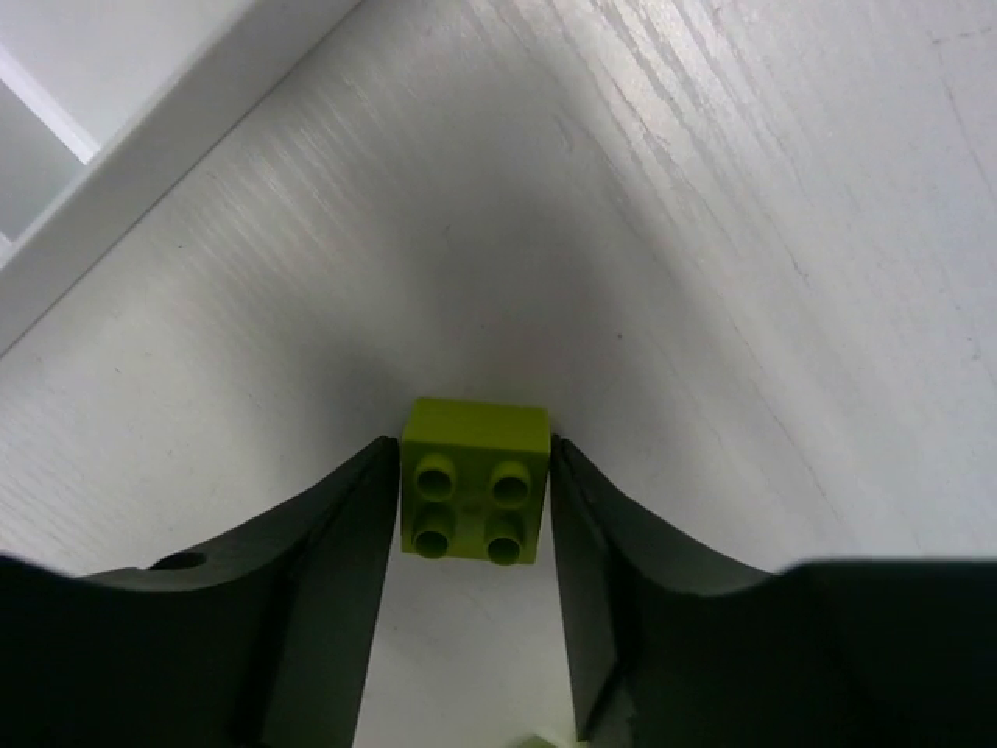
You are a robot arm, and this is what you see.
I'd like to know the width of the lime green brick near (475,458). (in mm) 31 mm
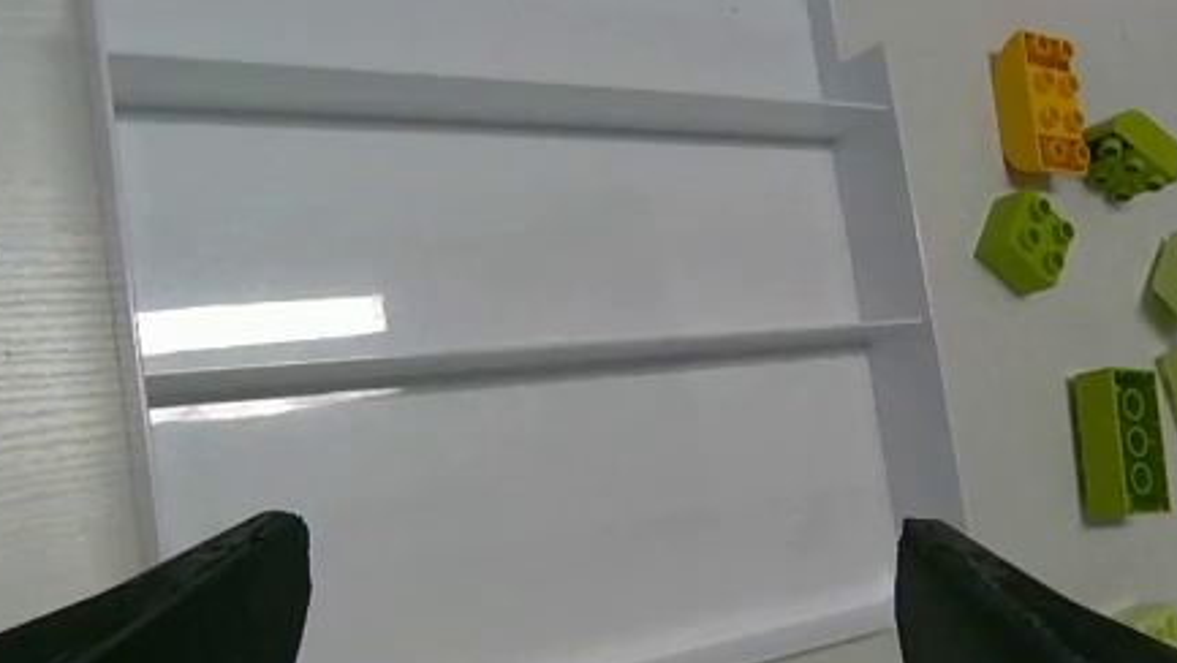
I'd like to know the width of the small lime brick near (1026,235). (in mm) 39 mm
